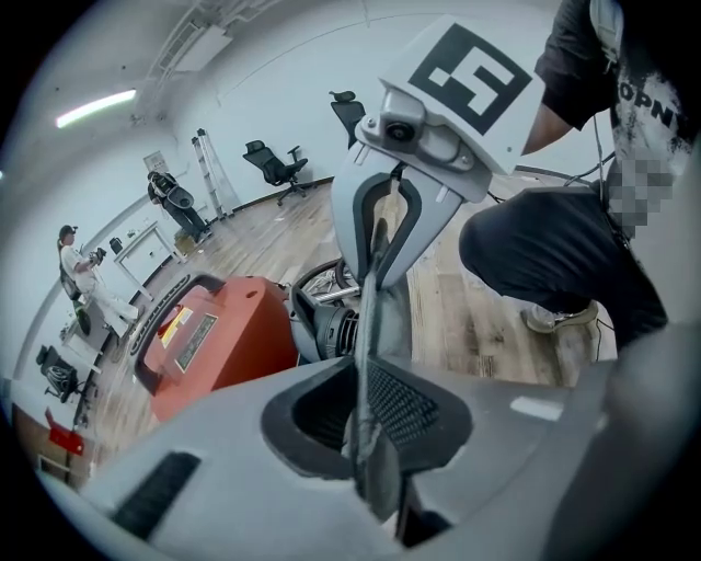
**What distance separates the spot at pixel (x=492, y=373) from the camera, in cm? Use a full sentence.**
Relative to the camera, the spot at pixel (x=492, y=373) sits at a depth of 36.2cm.

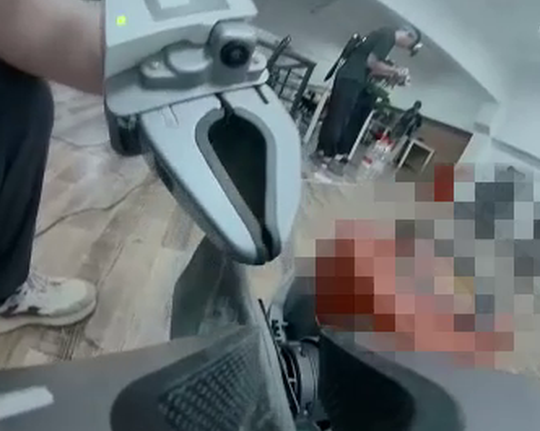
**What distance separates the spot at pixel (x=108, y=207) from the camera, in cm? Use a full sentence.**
Relative to the camera, the spot at pixel (x=108, y=207) sits at a depth of 81.6cm.

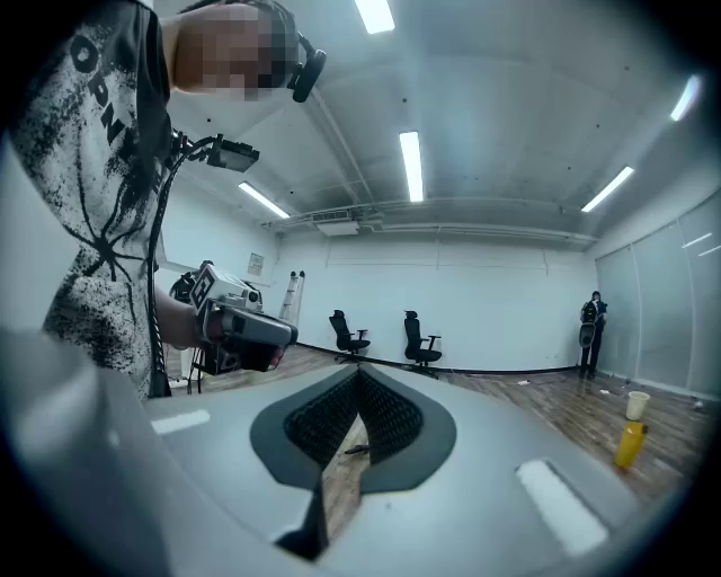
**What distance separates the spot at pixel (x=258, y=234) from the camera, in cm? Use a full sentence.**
Relative to the camera, the spot at pixel (x=258, y=234) sits at a depth of 443.5cm.

